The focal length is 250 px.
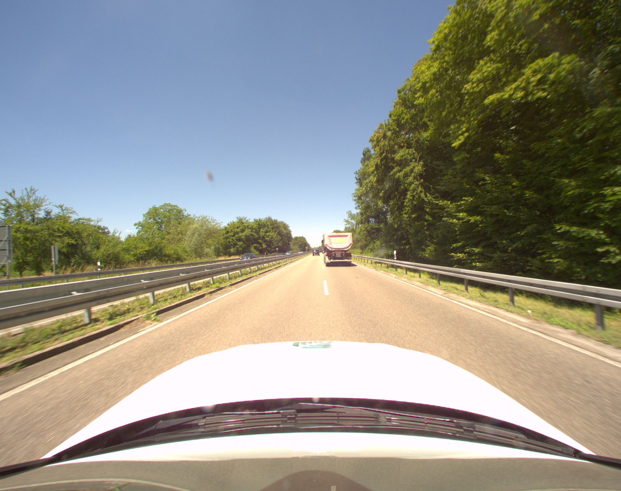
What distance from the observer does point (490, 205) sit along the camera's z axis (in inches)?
374

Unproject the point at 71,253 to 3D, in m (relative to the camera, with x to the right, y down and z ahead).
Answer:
(-20.51, 0.71, 20.92)

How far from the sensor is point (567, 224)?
7.32 metres

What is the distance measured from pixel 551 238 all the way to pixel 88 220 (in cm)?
3141

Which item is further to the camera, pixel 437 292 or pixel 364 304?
pixel 437 292

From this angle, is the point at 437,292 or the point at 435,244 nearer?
the point at 437,292

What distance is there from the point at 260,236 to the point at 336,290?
6790cm

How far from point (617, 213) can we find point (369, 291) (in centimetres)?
626

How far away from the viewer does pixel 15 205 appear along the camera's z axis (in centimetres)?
1830

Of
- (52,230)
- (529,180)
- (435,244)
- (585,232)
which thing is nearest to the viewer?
(585,232)

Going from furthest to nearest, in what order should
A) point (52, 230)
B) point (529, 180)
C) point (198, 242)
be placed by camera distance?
point (198, 242)
point (52, 230)
point (529, 180)

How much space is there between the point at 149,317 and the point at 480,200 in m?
11.1

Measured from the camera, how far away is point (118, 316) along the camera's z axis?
5.76 meters

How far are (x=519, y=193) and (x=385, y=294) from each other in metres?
6.37

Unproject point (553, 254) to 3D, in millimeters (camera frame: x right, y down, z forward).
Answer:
(6841, 266, 6947)

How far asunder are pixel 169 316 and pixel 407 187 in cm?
1489

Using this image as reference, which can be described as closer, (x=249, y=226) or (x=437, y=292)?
(x=437, y=292)

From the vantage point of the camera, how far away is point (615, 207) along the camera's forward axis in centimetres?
557

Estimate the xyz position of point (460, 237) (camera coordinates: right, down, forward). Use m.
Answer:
(6.35, -0.31, 10.47)

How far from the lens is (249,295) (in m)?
8.73

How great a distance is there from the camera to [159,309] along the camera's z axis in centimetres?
620

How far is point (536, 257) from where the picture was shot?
764 cm

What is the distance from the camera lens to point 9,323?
3633 millimetres
